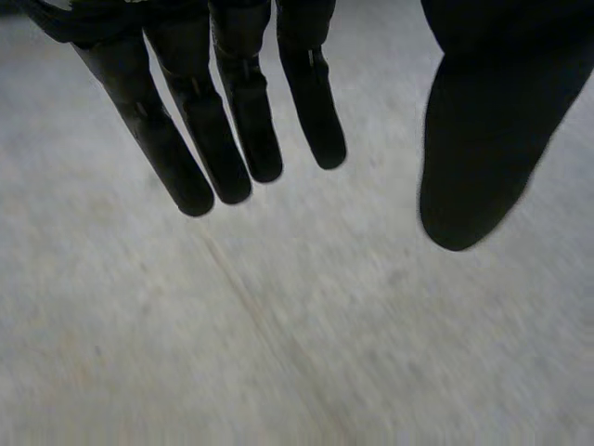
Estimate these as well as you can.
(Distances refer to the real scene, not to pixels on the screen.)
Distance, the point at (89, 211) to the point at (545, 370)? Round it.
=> 101 cm
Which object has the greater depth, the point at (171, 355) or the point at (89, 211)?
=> the point at (89, 211)
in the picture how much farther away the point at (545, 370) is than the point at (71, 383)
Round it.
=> 13 cm
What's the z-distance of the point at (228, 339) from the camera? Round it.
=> 69 cm
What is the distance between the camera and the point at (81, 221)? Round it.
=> 77 cm
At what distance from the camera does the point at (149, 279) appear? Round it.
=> 72 cm
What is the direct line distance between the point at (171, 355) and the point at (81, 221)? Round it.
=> 35 cm
